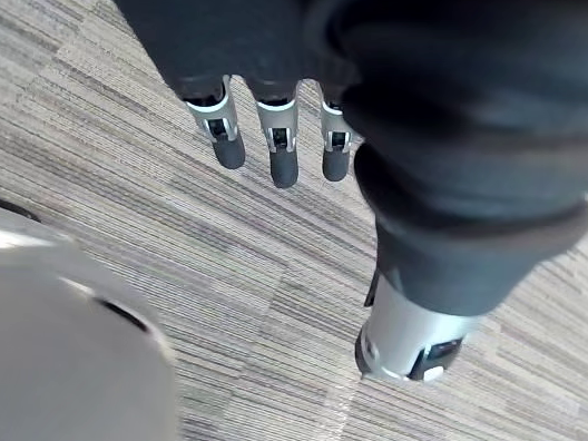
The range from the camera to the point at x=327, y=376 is 63cm.
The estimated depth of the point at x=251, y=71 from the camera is 9cm.
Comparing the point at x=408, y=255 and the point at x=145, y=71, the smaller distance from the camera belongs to the point at x=408, y=255.
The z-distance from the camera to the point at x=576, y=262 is 89cm.
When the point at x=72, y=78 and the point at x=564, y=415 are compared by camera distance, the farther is the point at x=564, y=415.
